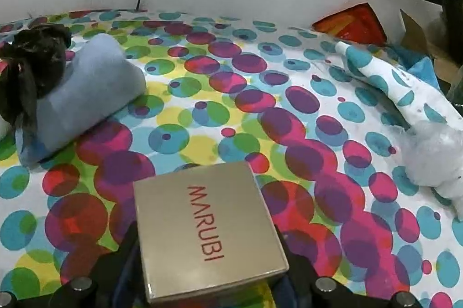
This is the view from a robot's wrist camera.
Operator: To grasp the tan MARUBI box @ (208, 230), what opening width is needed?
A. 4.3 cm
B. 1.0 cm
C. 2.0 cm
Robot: A
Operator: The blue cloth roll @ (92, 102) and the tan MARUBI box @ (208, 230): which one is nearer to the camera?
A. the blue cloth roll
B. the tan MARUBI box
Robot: B
